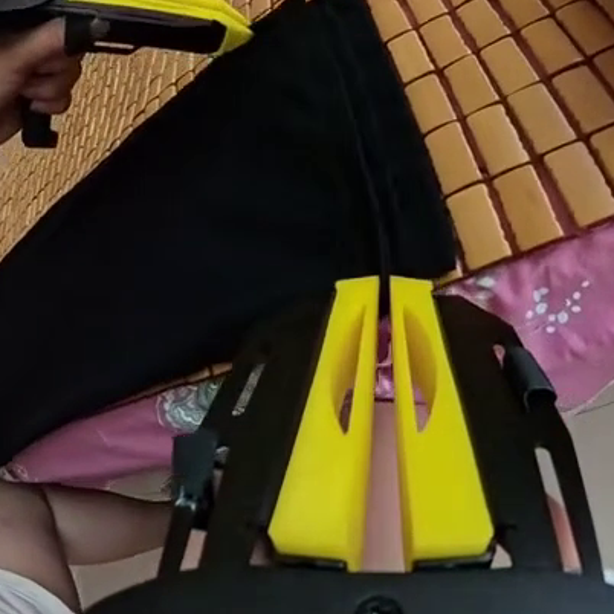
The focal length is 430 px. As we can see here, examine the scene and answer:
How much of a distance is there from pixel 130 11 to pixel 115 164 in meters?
0.178

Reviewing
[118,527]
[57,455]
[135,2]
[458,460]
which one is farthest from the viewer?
[118,527]

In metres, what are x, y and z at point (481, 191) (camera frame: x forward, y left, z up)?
(0.162, -0.072, 0.048)

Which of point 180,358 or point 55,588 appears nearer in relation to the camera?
point 180,358

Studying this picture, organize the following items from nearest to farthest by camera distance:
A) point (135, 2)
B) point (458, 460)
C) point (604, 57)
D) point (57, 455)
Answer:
1. point (458, 460)
2. point (604, 57)
3. point (135, 2)
4. point (57, 455)

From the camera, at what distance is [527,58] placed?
0.157m

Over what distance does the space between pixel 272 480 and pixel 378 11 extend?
0.840 ft

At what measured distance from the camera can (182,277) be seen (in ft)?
0.838

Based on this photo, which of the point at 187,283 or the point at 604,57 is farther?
the point at 187,283

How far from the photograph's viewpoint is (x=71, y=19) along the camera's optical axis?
0.182m

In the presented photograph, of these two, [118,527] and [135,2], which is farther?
[118,527]

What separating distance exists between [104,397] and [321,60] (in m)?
0.265

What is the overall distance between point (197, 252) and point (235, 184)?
46 millimetres

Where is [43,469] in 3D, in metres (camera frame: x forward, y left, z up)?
(0.435, 0.309, -0.188)

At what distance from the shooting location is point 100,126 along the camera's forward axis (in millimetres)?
440

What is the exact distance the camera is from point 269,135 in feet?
0.775

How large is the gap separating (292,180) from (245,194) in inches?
1.29

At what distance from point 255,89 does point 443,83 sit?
125 mm

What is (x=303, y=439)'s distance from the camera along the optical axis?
0.247 feet

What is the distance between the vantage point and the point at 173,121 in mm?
305

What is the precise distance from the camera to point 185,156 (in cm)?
28.3

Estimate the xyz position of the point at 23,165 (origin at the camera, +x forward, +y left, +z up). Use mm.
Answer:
(619, 483, 223)

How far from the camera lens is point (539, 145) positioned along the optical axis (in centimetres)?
14.9
